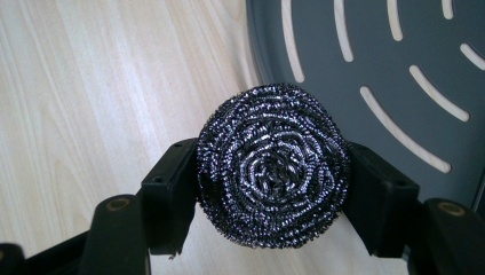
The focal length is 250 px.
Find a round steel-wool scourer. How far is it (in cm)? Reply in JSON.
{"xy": [273, 157], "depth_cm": 7.2}
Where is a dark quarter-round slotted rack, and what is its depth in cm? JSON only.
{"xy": [384, 57], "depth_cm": 18.6}
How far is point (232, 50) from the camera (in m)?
0.192
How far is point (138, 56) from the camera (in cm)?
19.4
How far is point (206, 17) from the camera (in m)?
0.194
